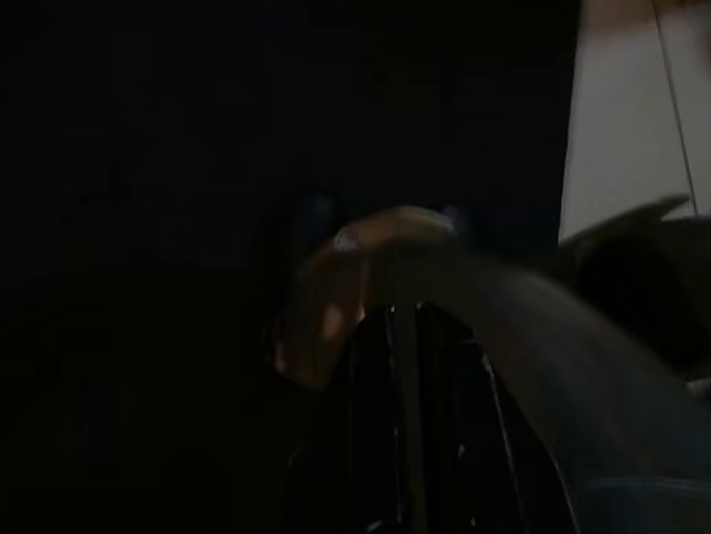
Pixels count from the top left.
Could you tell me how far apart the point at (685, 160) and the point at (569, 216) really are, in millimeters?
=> 185 mm
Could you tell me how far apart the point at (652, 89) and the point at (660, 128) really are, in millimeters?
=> 46 mm
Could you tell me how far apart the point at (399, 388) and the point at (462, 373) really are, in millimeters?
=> 9 mm
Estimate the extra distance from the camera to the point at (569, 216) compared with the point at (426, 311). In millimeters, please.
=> 587 mm
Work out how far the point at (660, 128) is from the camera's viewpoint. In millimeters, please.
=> 729 mm
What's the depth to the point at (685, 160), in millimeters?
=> 748 mm
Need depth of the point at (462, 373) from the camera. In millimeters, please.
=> 86 mm
